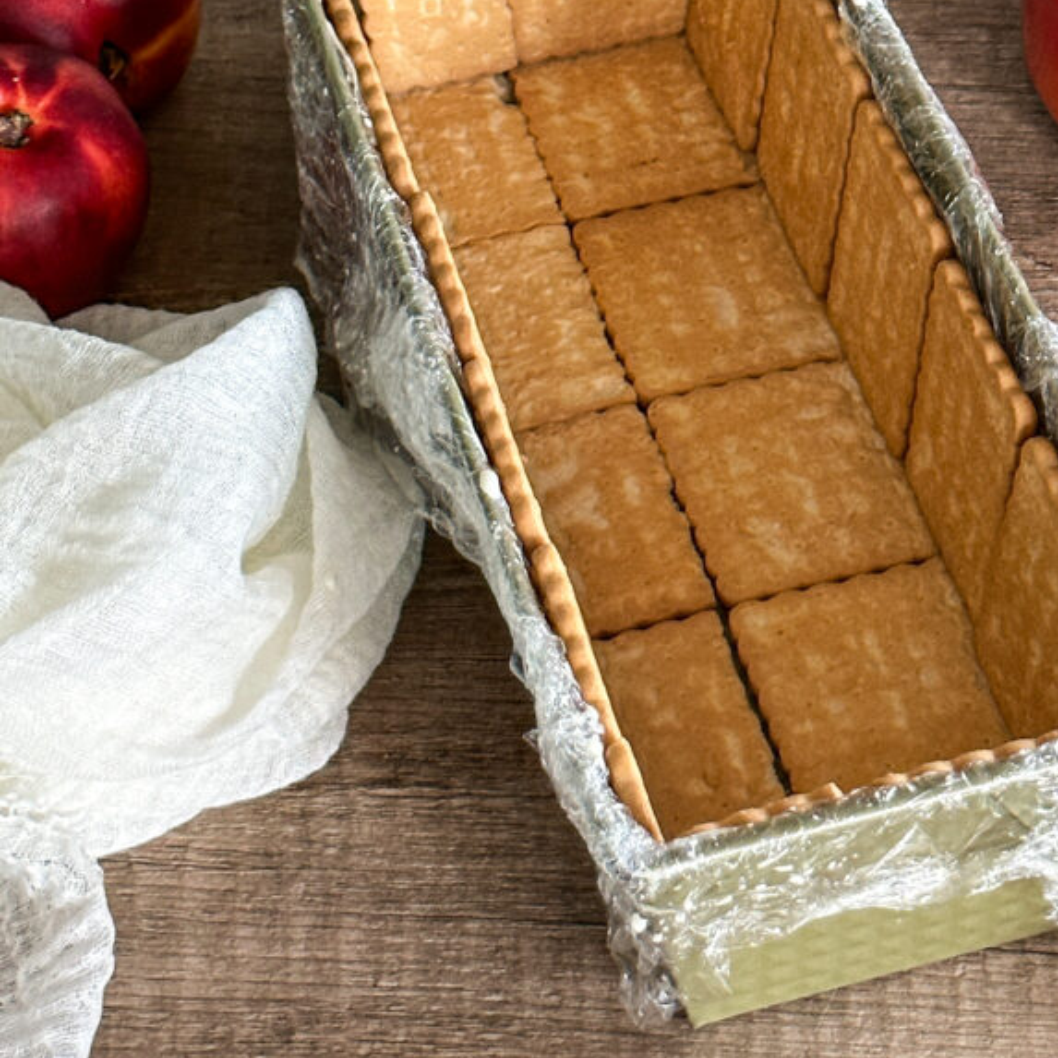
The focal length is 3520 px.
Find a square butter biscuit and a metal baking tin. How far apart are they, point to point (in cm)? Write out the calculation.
Square butter biscuit: pixel (885, 272), depth: about 66.8 cm
Metal baking tin: pixel (412, 388), depth: about 63.3 cm
Gap in the image plane: about 8.9 cm
Depth gap = 66.8 - 63.3 = 3.5 cm
Total distance = sqrt(gap in the image plane^2 + depth gap^2) = sqrt(8.9^2 + 3.5^2) = 9.6 cm
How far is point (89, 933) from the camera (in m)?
0.615
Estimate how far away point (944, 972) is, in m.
0.612
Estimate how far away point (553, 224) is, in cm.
73.2
